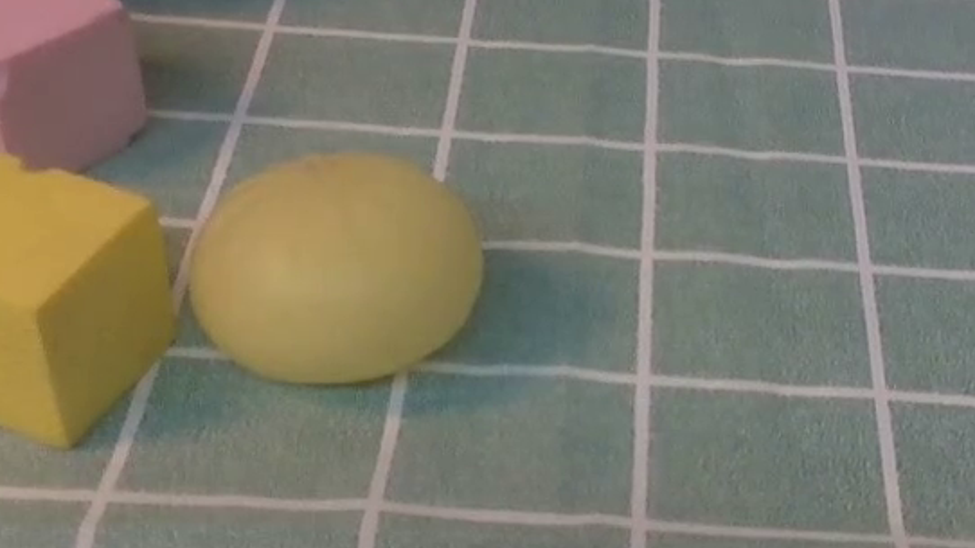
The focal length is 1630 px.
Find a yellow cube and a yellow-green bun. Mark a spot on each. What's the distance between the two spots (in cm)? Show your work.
Yellow cube: at (24, 274), depth ≈ 28.8 cm
Yellow-green bun: at (335, 265), depth ≈ 30.1 cm
Offset across the image ≈ 5.2 cm
Depth offset = 30.1 - 28.8 = 1.3 cm
Distance = √(offset across the image² + depth offset²) = √(5.2² + 1.3²) = 5.4 cm
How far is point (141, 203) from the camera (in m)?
0.305
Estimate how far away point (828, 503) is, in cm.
30.9
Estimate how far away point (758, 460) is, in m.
0.316
